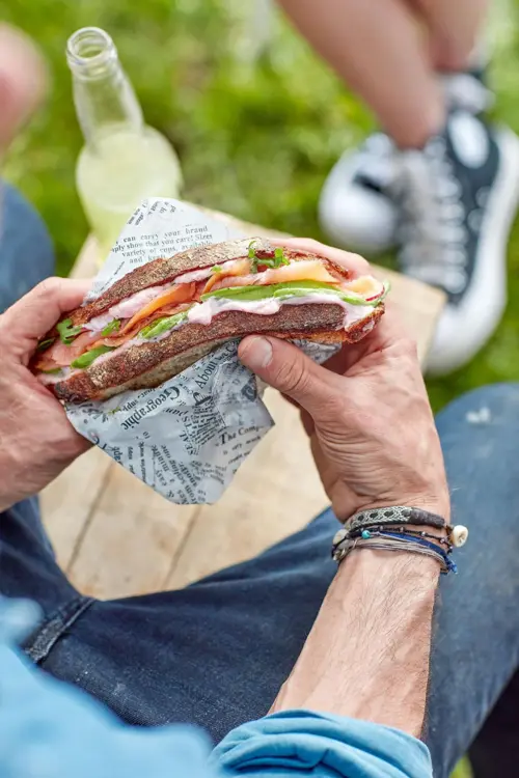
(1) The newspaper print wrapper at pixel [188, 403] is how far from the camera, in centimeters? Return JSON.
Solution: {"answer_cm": 60.8}
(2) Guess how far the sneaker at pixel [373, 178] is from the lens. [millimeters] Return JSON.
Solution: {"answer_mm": 1030}
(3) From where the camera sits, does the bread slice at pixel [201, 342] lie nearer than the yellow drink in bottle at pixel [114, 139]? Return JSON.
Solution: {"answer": true}
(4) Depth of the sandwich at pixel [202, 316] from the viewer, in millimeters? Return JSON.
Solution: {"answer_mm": 571}
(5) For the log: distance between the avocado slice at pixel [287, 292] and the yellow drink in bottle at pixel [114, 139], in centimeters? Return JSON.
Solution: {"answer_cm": 22.1}
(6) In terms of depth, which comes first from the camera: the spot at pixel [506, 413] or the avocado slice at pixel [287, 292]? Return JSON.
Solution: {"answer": "avocado slice at pixel [287, 292]"}
